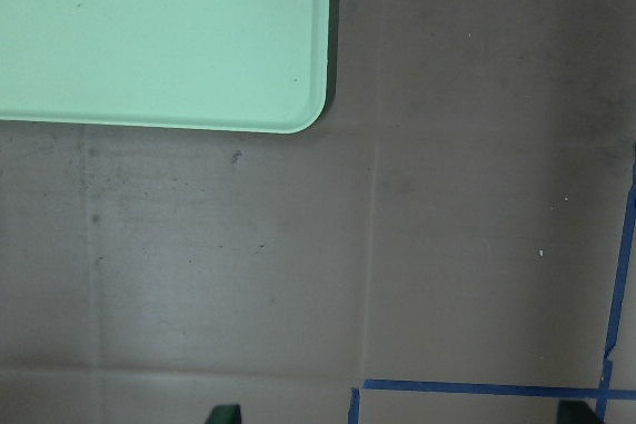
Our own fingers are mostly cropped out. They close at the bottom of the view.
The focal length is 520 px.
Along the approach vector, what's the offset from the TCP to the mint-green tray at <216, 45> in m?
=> In the gripper's forward direction, the gap from the tips to the mint-green tray at <216, 45> measures 0.289 metres.
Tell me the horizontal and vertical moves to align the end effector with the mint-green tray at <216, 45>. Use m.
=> The alignment correction needed for the mint-green tray at <216, 45> in the gripper frame is 0.133 metres to the left and 0.182 metres up.
